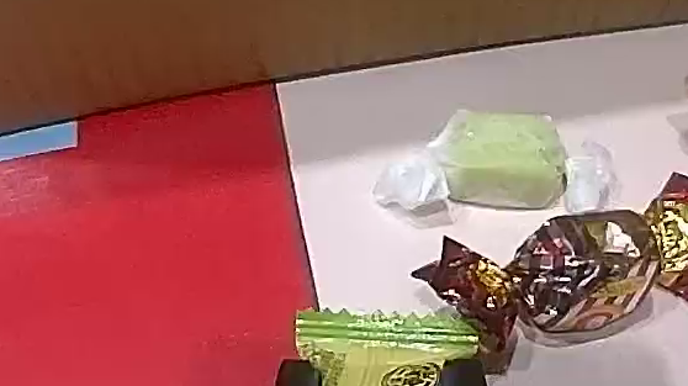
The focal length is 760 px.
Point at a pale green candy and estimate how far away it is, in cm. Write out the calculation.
Pixel: (507, 162)
Edge pixels: (434, 155), (565, 163)
Size in the image = √((565 − 434)² + (163 − 155)²) = 131 px
Actual size ≈ 2.7 cm
Depth = focal length × actual size ÷ size in the image = 760 × 2.7 ÷ 131 = 15.7 cm
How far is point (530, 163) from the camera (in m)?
0.150
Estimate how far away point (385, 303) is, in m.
0.143
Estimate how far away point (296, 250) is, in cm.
15.0
